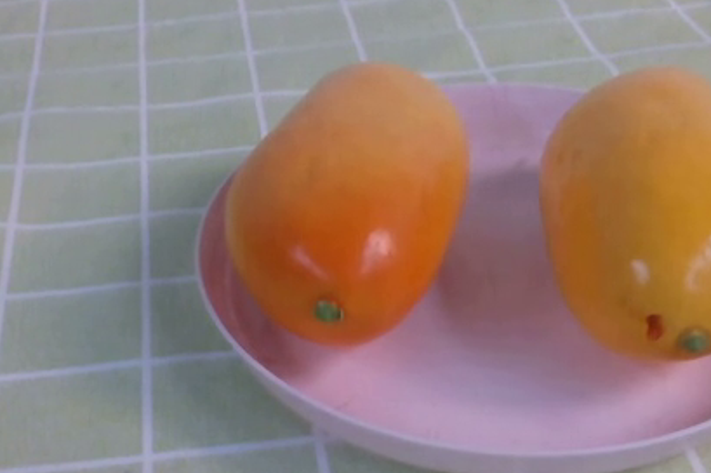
The fruit located at <343, 202> — how wide is it in reality?
0.085 meters
What's the distance from my viewpoint to the pink plate?
0.302 meters
